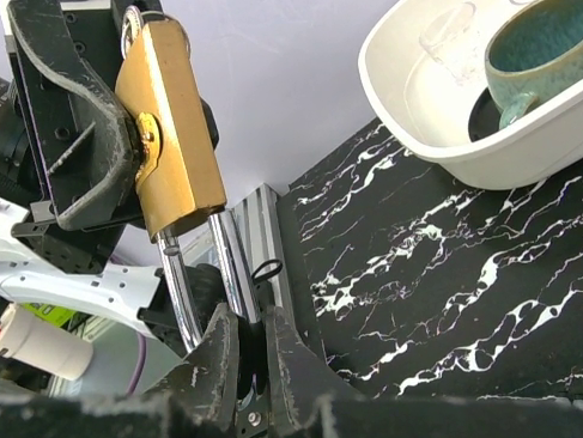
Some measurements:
Depth to pixel <54, 332>, please. (in inches) Number only.
Answer: 30.9
Along the camera's optical axis, how much farther is pixel <104, 226> than pixel <202, 364>? (in inches) Number only.
Answer: 4.4
what is distance of pixel <128, 73> to the camera
(in inches) Number only.
Answer: 5.4
how far away is pixel <285, 96> from the camera in this shot
(in inches) Number only.
Answer: 26.7
Checking: how far is pixel <418, 83> from my camera right now? (in inches) Number only.
Answer: 23.9
